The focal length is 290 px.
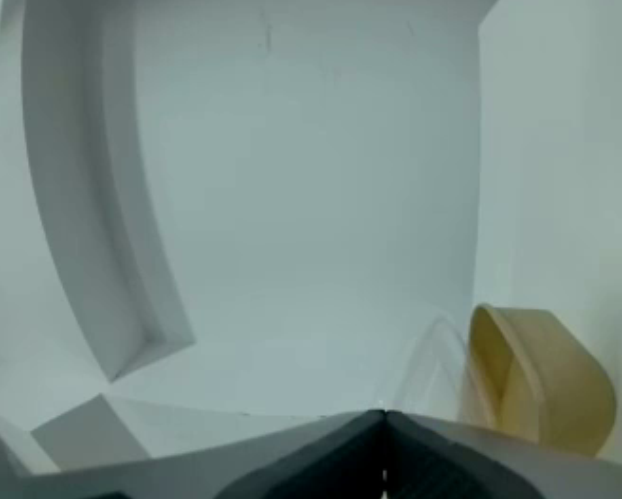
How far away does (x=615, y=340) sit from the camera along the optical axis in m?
0.078

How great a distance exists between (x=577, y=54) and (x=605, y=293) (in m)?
0.129

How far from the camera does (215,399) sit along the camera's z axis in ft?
1.595

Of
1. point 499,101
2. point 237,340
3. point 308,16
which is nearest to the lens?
point 499,101

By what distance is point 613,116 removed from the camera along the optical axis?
7.8cm

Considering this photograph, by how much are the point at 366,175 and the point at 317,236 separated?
138 millimetres

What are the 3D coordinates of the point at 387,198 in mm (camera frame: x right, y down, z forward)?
(126, -88, 468)

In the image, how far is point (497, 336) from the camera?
173 millimetres

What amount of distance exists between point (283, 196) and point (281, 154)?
0.233 ft

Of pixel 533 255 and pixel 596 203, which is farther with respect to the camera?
pixel 533 255

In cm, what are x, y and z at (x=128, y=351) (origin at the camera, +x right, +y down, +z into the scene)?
(-44.6, 22.9, 63.8)

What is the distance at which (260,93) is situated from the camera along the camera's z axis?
0.465 metres

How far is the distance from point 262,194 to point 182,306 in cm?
32.8

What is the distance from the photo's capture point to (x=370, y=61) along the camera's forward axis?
1.341 feet

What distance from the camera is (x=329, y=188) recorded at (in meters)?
0.487

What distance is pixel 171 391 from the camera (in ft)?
1.714

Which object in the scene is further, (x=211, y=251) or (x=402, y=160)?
(x=211, y=251)

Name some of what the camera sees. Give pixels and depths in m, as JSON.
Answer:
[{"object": "container", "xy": [541, 380], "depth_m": 0.087}]
